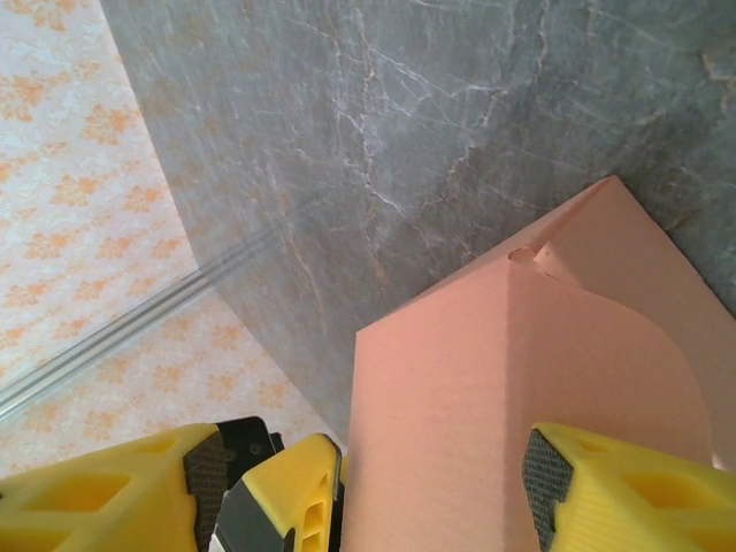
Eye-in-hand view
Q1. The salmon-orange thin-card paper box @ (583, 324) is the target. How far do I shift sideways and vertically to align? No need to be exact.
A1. right by 48 mm, up by 16 mm

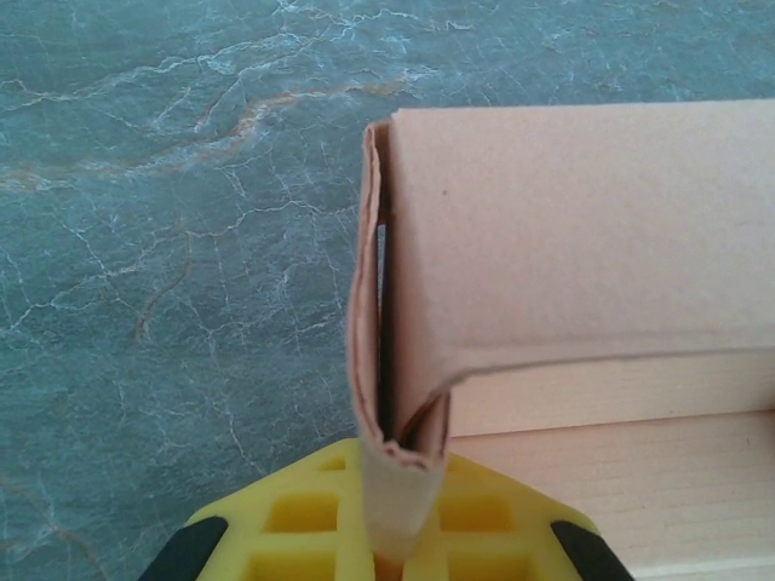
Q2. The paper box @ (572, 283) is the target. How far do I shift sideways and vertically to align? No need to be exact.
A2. right by 22 mm, up by 48 mm

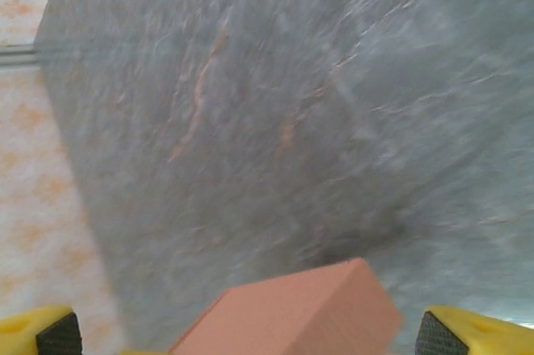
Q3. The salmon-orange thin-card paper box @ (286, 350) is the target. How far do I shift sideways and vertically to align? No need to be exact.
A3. right by 16 mm, down by 66 mm

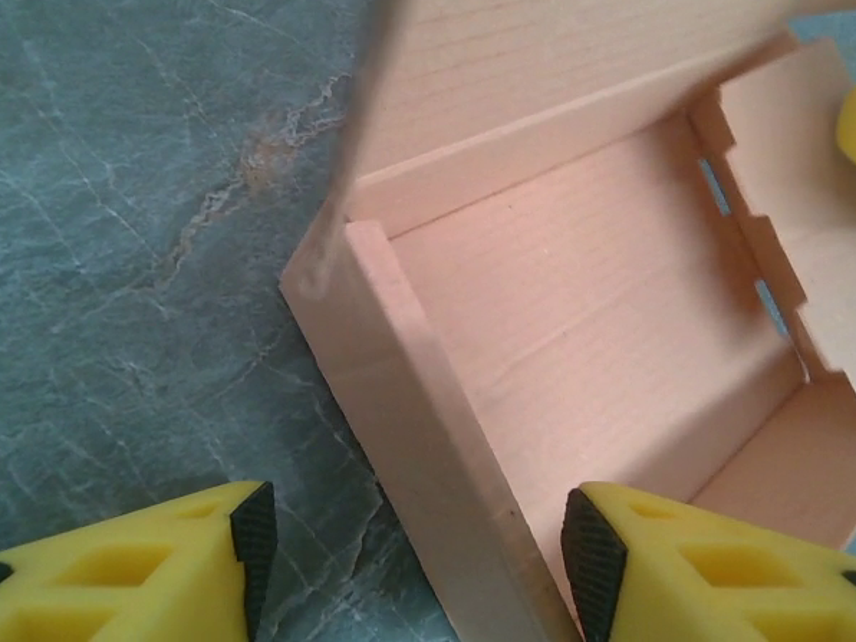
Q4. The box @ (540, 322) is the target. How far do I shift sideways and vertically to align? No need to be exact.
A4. right by 29 mm, up by 5 mm

